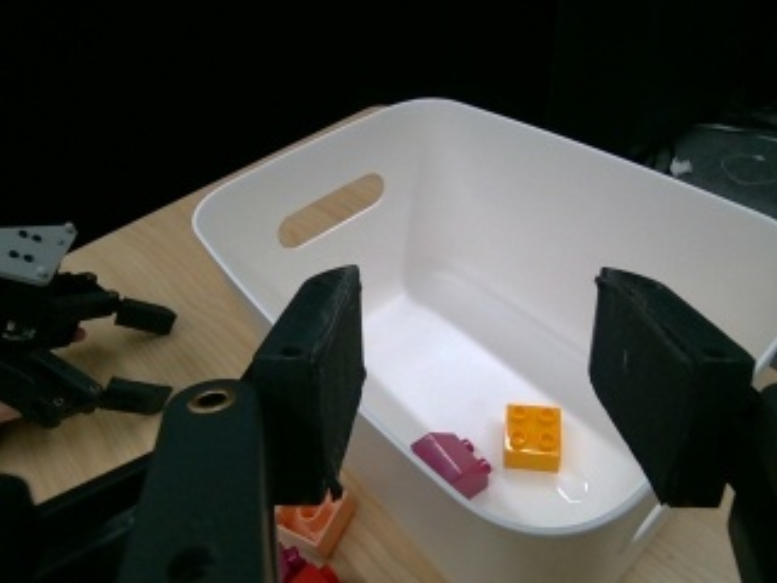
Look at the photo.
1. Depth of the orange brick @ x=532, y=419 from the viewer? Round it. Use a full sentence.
From where the picture was taken, the orange brick @ x=532, y=419 is about 30cm away.
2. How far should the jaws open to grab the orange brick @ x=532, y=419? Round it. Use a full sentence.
The breadth of the orange brick @ x=532, y=419 is about 3cm.
